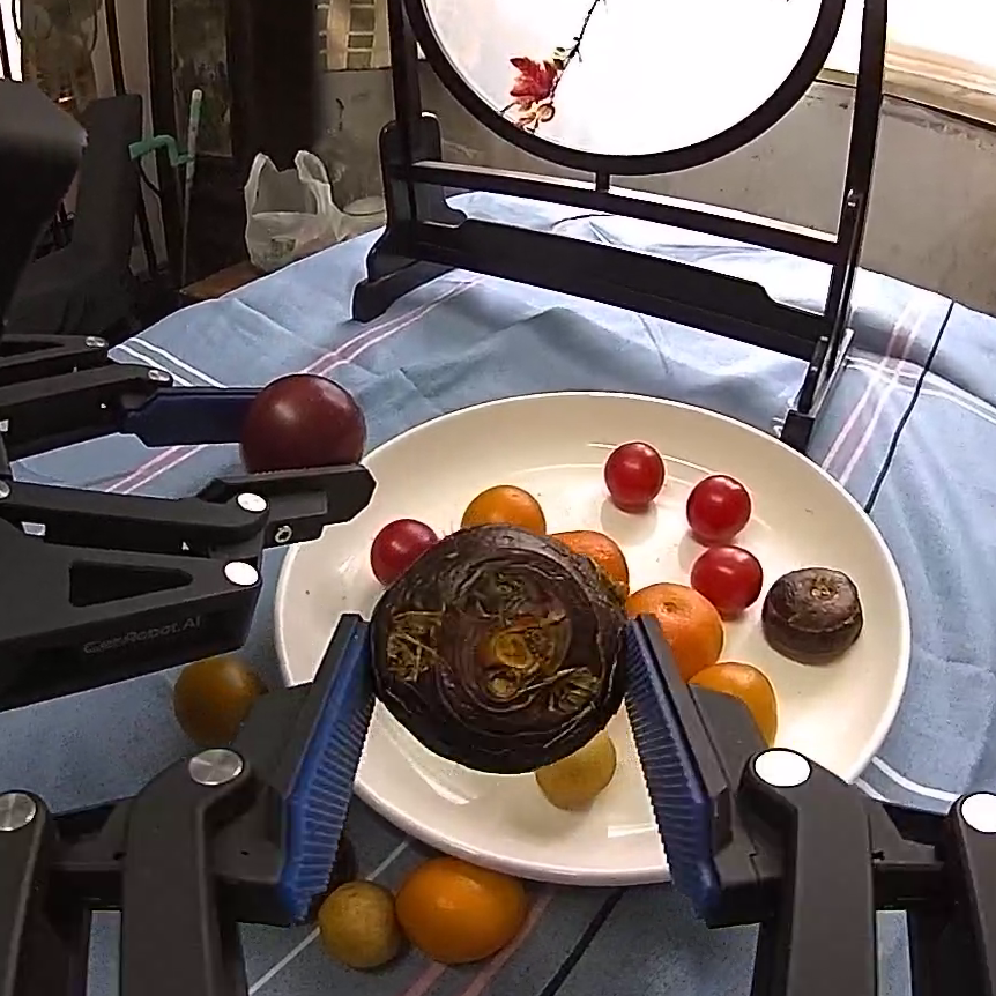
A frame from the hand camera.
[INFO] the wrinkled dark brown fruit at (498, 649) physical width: 4.2 cm
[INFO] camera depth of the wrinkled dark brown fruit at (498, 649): 10.9 cm
